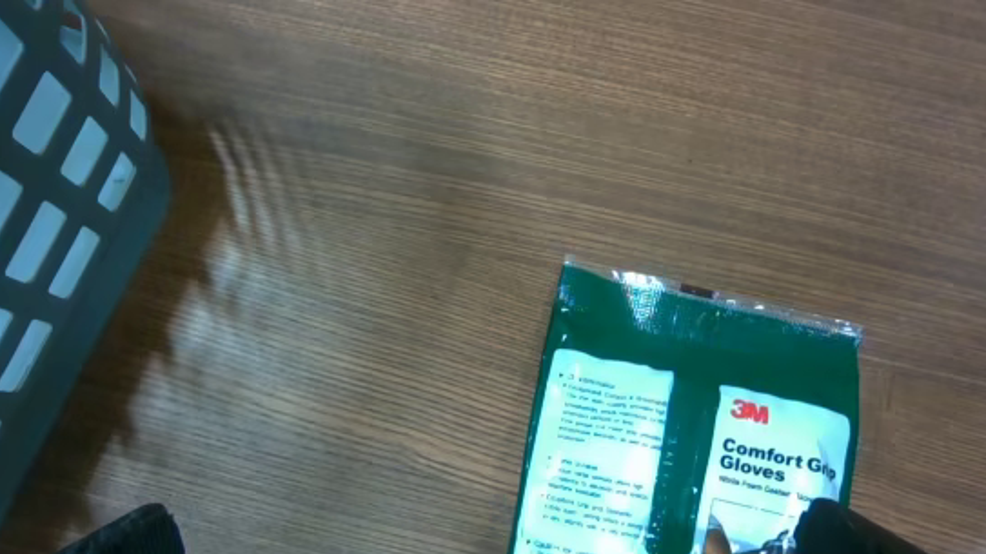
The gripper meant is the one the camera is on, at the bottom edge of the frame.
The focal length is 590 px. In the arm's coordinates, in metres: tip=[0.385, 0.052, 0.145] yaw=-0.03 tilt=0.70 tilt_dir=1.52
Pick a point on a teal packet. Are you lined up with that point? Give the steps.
Teal packet: at (696, 420)
Going straight down, the gripper lands at: (480, 500)
Gap right in the picture ≈ 0.090 m
Gap up in the picture ≈ 0.033 m
Picture right, in the arm's axes = (cos(yaw), sin(yaw)) = (cos(-0.03), sin(-0.03)) = (1.000, -0.030)
Picture up, in the arm's axes = (-sin(yaw), cos(yaw)) = (0.030, 1.000)
Move = gap right × picture right + gap up × picture up = 0.090 × (1.000, -0.030) + 0.033 × (0.030, 1.000) = (0.091, 0.030) m
Goal = tip + move = (0.385, 0.052) + (0.091, 0.030) = (0.476, 0.082) m
Distance to move = √(0.091² + 0.030²) = 0.096 m
Lined up (within 0.02 m)? 0.096 ≥ 0.02, so no
